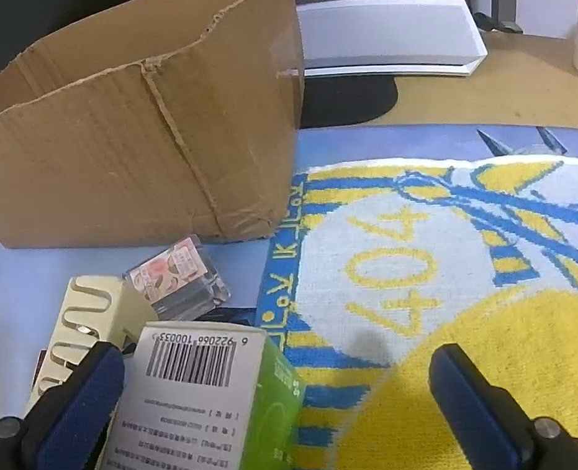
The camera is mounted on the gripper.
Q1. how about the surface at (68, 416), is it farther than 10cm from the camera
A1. No

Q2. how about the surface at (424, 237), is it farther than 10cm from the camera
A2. Yes

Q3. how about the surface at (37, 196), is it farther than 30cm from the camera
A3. No

